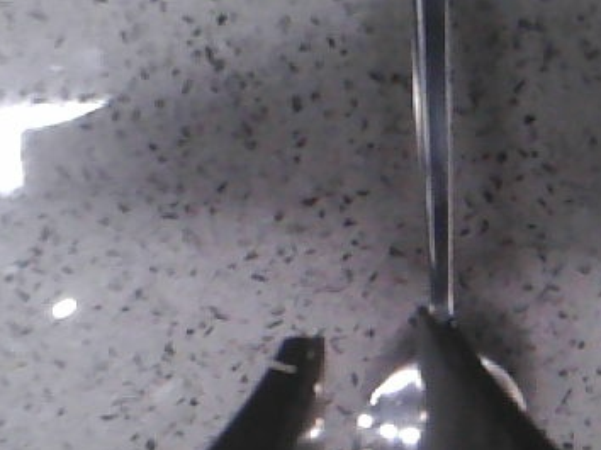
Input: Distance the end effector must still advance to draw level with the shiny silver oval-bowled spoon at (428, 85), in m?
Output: ~0.056 m
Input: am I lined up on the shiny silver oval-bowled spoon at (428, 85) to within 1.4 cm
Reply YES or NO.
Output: NO
